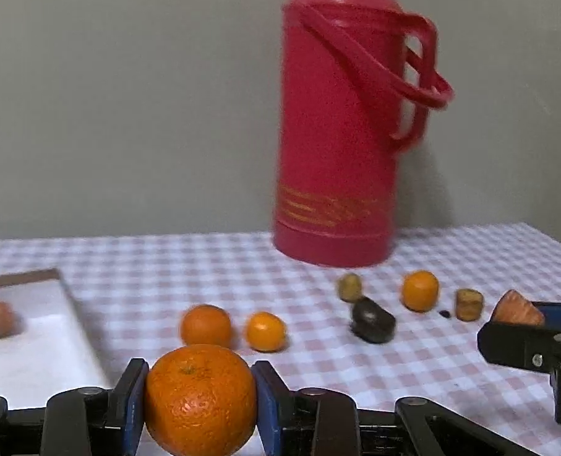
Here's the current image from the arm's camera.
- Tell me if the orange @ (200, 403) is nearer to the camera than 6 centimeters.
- nope
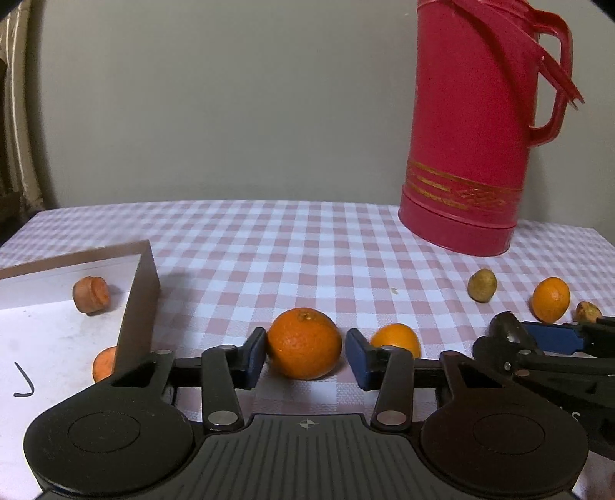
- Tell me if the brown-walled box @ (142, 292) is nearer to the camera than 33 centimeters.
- yep
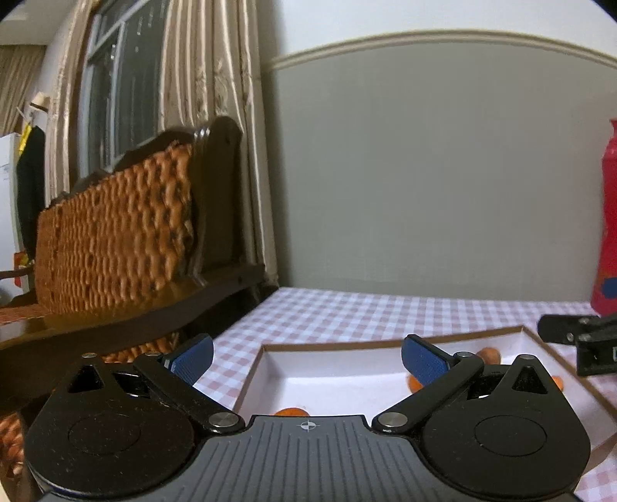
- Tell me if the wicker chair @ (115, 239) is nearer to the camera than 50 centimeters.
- nope
